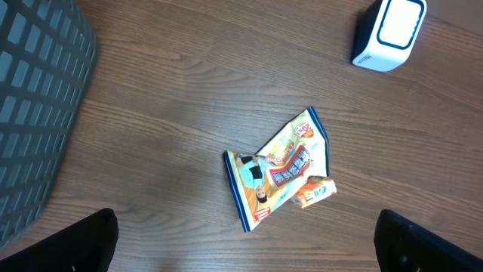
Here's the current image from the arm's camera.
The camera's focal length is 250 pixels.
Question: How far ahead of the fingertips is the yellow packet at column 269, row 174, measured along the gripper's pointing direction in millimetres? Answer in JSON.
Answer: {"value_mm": 278}

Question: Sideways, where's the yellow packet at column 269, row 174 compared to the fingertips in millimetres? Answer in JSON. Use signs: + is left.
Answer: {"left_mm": -45}

